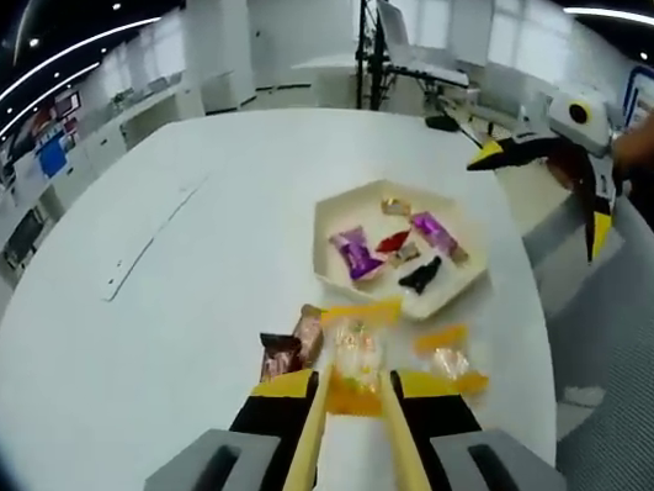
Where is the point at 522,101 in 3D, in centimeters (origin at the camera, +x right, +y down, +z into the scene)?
(189.5, -149.1, 175.1)

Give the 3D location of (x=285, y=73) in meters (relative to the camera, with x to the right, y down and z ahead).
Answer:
(-0.802, -3.036, 3.846)

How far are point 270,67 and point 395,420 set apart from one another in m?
5.034

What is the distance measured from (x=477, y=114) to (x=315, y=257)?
2.469 m

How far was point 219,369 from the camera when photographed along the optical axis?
0.724 feet

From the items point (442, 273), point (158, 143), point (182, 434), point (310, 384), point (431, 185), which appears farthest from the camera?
point (158, 143)

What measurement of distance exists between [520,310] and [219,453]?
316 millimetres

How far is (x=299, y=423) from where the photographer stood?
6.6cm

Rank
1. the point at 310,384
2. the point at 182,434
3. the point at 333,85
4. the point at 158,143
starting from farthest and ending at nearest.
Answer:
the point at 333,85 → the point at 158,143 → the point at 182,434 → the point at 310,384

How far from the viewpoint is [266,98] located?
3.854 meters

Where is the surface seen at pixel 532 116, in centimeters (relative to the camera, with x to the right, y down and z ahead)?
(316.8, -213.1, 277.7)

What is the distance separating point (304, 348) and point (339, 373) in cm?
10.9

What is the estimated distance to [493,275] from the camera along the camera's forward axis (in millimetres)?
273

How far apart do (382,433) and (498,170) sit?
240.4 cm

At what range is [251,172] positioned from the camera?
18.77 inches

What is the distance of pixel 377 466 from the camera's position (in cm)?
15.1

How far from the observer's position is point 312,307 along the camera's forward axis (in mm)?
257

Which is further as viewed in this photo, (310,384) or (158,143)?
(158,143)

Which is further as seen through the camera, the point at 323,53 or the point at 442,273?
the point at 323,53

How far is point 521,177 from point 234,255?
250.5cm

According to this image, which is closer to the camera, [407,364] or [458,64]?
[407,364]

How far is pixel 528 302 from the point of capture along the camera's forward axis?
23.9 centimetres

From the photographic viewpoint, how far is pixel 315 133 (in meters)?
0.588
